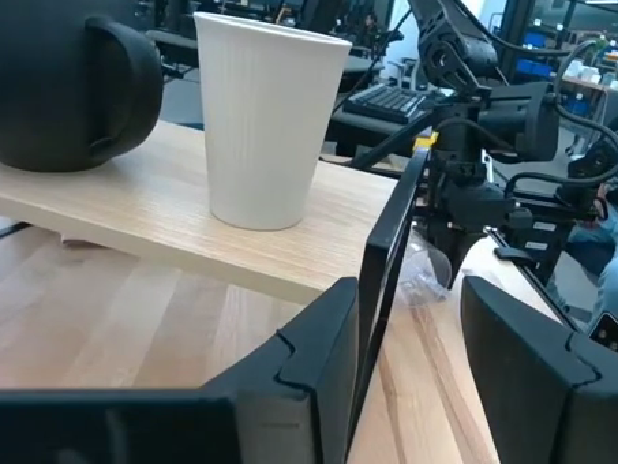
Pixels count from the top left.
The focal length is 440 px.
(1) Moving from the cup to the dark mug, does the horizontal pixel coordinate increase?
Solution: no
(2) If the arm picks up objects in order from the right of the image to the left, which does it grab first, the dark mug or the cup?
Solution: the cup
